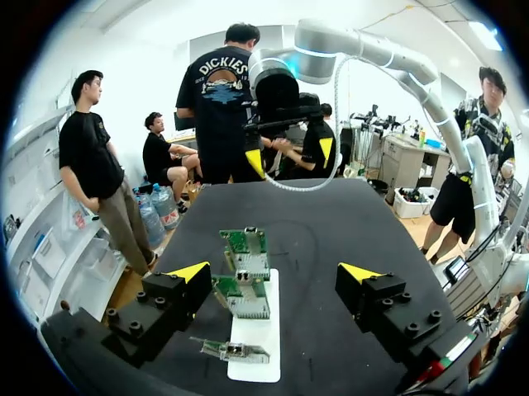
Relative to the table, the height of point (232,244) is 12.6 centimeters.
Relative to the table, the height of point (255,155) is 23.4 centimeters.
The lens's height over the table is 30.8 centimeters.
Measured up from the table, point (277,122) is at 27.3 centimeters.
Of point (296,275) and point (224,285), point (224,285) is higher.
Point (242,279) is 15.4 centimeters above the table.
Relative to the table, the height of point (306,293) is 0.0 centimeters.
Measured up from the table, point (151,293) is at 24.1 centimeters.
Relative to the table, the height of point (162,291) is 24.3 centimeters.
